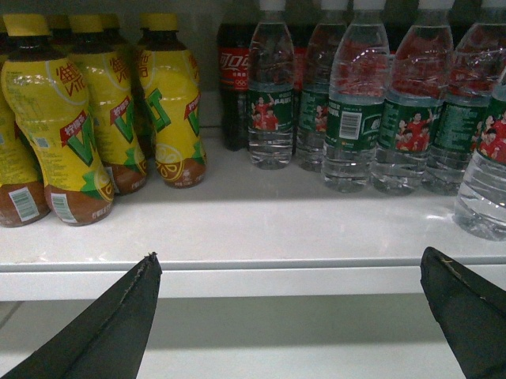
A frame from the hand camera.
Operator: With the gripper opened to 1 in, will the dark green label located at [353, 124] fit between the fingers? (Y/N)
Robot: N
